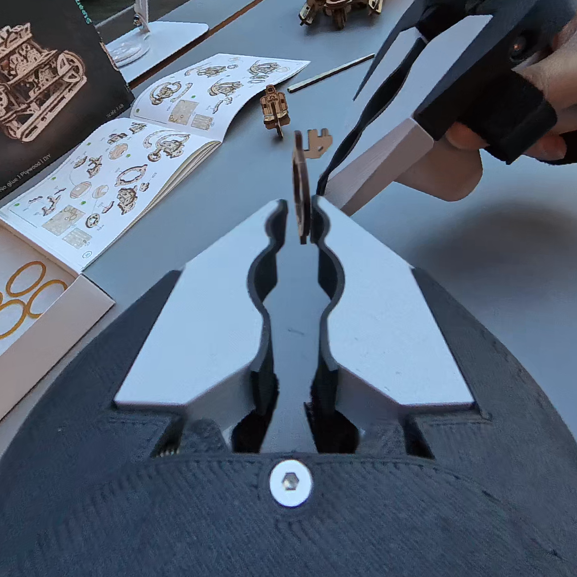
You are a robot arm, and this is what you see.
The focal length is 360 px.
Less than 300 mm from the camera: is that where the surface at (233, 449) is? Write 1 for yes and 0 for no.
1

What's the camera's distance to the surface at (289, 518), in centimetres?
The depth is 5.2 cm.

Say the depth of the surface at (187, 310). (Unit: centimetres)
About 8.6 cm from the camera.

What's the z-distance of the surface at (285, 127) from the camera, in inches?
It's roughly 11.6 in from the lens.

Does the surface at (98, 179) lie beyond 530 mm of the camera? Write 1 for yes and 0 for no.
0

